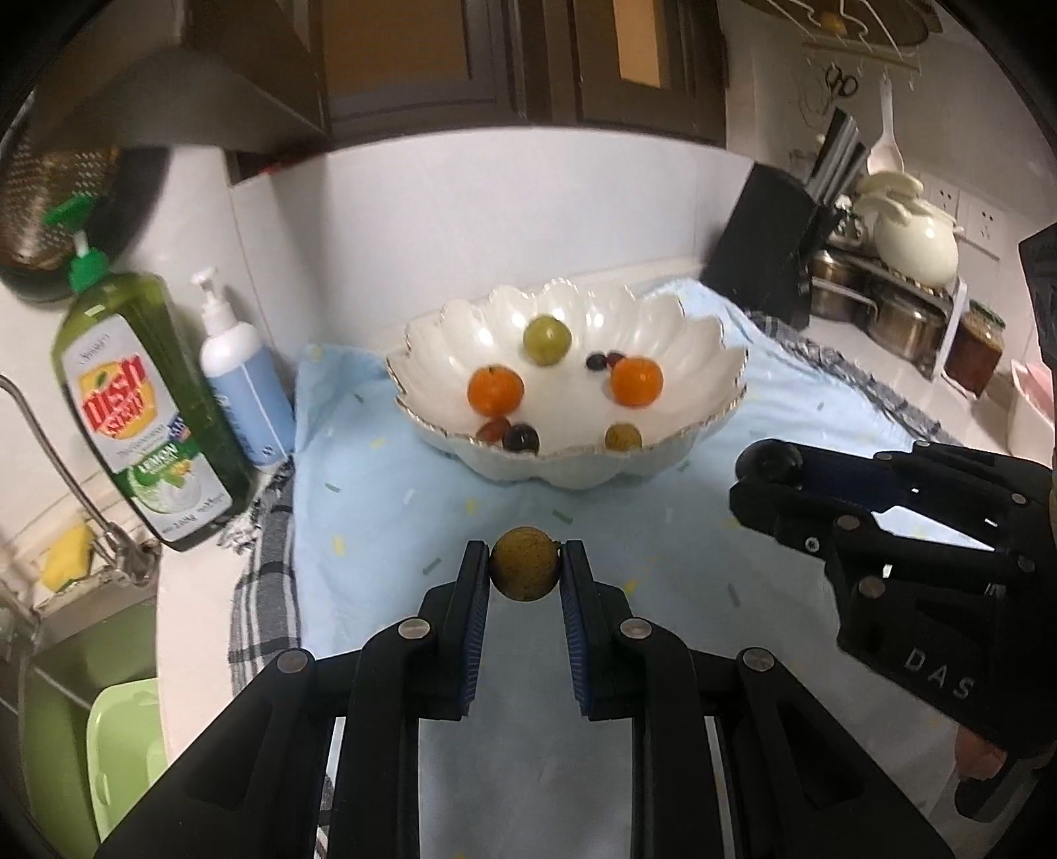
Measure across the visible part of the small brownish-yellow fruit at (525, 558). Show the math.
Actual size ~ 2.3 cm
Endpoints: (525, 526), (525, 602)
Size in the image = 602 - 526 = 76 px
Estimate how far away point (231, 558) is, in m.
0.25
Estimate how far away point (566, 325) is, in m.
0.42
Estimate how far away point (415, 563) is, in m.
0.24
